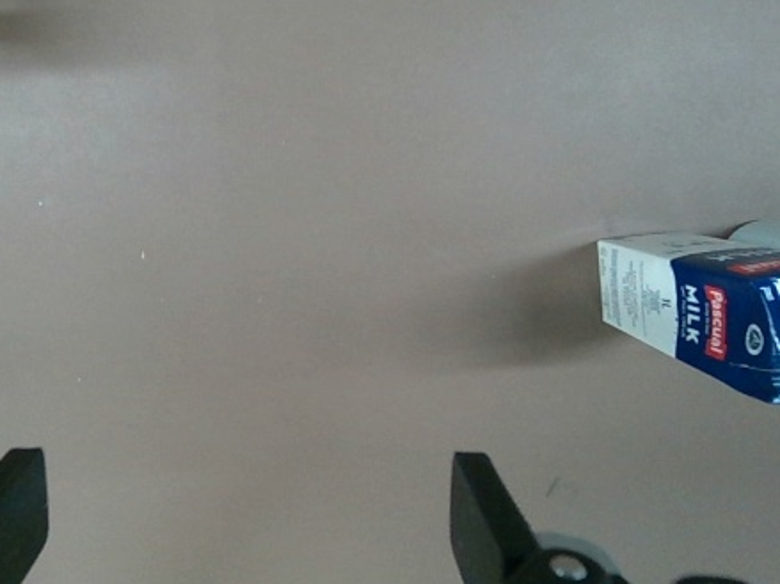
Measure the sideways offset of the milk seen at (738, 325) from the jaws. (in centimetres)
28 cm right.

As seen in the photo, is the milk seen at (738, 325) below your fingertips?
No.

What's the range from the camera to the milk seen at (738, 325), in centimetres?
41 cm.

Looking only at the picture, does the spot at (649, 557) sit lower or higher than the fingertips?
Lower.

